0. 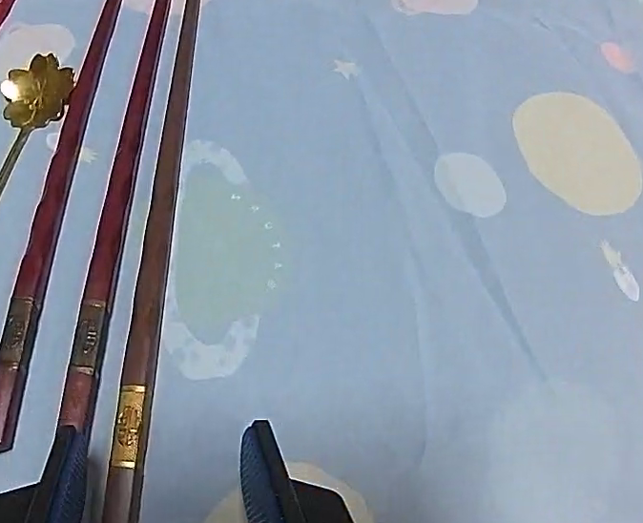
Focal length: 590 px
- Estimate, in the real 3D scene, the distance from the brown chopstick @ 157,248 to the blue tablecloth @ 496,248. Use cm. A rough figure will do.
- 10 centimetres.
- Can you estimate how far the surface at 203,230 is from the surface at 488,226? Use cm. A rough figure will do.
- 8 centimetres.
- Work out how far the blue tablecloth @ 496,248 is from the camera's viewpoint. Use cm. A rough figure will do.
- 17 centimetres.
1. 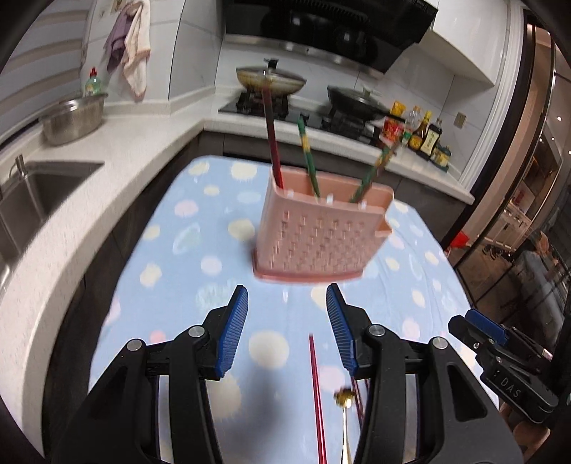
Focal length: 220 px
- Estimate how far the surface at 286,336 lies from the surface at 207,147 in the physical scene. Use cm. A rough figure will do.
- 69 centimetres.
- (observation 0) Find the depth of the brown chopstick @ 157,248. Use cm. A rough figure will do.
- 15 centimetres.
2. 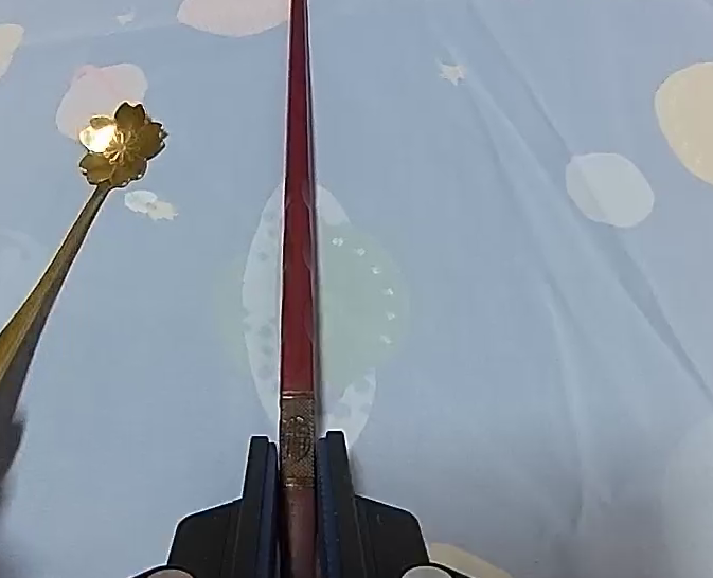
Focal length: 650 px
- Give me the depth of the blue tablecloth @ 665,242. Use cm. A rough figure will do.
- 15 centimetres.
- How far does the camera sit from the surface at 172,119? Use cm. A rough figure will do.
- 19 centimetres.
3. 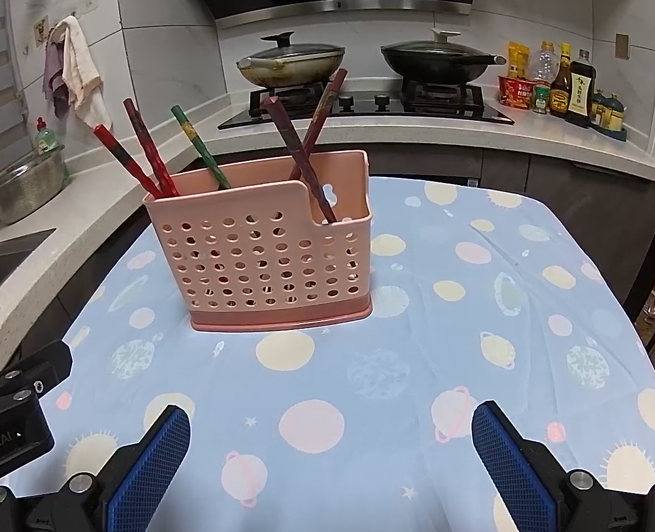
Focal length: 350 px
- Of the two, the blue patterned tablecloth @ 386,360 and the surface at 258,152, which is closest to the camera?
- The blue patterned tablecloth @ 386,360.
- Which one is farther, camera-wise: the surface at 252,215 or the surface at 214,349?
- The surface at 214,349.
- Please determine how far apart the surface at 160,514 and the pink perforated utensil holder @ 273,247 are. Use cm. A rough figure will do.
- 23 centimetres.
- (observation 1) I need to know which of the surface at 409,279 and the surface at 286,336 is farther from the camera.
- The surface at 409,279.
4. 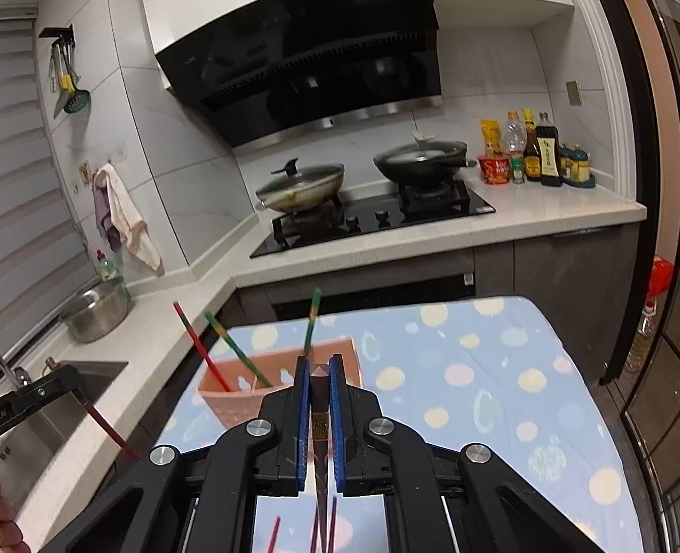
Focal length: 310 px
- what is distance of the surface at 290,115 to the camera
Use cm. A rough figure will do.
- 109 centimetres.
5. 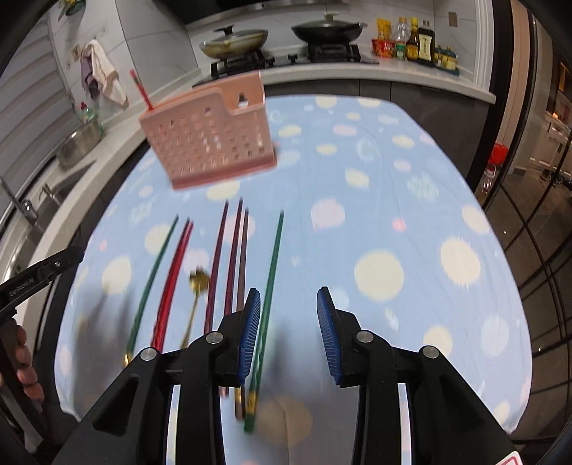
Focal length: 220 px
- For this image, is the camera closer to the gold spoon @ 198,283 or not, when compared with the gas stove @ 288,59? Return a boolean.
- True
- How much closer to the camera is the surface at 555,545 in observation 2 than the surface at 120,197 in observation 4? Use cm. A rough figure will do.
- 64 centimetres.
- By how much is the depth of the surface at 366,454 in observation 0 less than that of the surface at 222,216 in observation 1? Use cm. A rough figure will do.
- 25 centimetres.
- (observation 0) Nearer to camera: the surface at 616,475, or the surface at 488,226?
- The surface at 616,475.
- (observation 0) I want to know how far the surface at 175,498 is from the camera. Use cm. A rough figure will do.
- 12 centimetres.
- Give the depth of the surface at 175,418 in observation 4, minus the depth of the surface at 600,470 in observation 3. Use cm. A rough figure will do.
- 29 centimetres.
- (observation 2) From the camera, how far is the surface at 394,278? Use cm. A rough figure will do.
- 15 centimetres.
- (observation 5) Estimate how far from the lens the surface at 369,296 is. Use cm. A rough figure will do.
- 19 centimetres.
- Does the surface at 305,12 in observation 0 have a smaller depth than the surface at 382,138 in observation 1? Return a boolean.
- True
